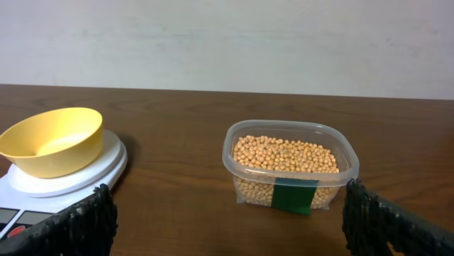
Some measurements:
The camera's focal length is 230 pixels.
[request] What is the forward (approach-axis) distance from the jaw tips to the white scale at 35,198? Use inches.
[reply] 6 in.
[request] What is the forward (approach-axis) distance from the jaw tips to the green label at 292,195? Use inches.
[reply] 6 in.
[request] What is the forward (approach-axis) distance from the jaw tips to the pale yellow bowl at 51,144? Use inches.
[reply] 9 in.
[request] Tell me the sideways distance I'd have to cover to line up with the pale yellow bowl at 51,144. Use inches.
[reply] 10 in left.
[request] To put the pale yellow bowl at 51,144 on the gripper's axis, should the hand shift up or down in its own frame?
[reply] Down.
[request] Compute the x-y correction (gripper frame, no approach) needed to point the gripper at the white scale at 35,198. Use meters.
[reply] 0.23 m left, 0.13 m down.
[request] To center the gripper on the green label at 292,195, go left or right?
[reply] Right.
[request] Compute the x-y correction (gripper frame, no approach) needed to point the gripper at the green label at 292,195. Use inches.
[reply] 3 in right, 4 in down.
